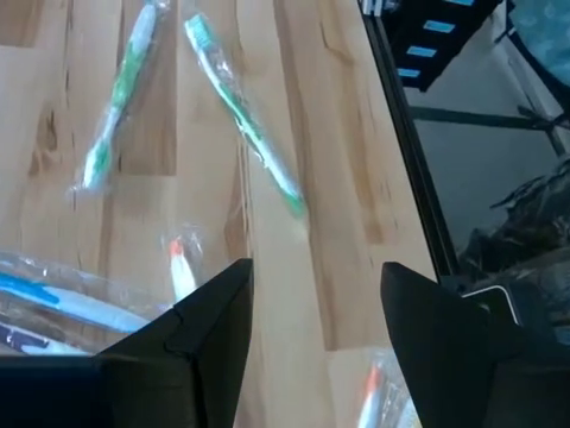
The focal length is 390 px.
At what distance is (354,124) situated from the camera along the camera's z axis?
1.066 feet

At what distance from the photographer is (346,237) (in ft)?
0.898

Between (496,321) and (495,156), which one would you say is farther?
(495,156)

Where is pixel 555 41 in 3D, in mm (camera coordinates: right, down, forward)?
(1277, -817, 1814)

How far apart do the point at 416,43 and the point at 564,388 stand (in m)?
0.594

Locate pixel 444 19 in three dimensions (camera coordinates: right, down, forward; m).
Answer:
(0.216, -0.263, 0.520)

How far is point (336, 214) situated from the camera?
28.0 centimetres

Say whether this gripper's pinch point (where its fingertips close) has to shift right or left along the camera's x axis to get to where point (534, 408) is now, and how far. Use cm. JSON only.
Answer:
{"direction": "right", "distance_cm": 2.4}

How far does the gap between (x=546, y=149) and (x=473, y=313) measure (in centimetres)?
208.6

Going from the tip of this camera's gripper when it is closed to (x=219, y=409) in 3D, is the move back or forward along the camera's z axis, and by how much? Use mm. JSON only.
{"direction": "back", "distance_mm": 36}

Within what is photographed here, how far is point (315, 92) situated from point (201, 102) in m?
0.099

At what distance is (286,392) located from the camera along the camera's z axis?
0.218 meters

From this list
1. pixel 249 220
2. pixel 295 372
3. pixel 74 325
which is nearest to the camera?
pixel 74 325

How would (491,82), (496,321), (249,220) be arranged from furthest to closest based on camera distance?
(491,82)
(249,220)
(496,321)

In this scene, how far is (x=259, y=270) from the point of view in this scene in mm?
246

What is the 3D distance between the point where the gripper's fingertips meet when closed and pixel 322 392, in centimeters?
14.2

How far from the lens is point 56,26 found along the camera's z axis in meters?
0.286

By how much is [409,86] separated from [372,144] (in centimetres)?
37.0

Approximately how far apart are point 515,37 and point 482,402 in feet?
8.023

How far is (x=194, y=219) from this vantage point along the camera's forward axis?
0.817ft

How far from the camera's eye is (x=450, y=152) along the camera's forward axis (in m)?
1.583

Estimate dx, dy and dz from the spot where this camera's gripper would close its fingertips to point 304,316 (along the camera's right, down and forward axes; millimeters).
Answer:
(3, 44, 131)

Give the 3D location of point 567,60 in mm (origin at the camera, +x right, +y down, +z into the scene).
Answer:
(1309, -714, 1780)

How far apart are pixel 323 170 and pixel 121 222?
148 mm

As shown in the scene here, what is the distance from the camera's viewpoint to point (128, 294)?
21.8 cm

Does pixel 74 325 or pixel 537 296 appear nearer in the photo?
pixel 74 325
